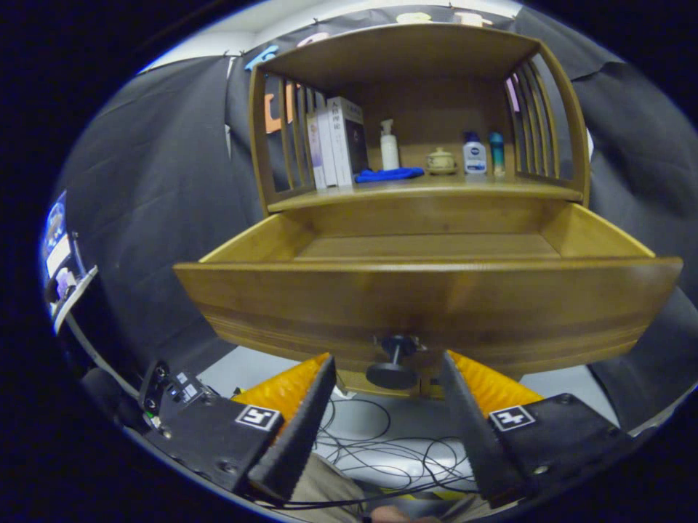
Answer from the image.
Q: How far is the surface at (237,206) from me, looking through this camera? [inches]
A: About 44.7 in from the camera.
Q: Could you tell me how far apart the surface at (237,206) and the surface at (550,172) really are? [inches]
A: That's roughly 51.6 in.
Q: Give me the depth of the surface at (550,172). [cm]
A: About 29.1 cm from the camera.
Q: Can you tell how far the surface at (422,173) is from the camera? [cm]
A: Estimated at 55.3 cm.
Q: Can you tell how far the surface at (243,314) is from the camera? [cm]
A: 20.4 cm, roughly.
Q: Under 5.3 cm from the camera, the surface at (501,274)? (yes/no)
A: no
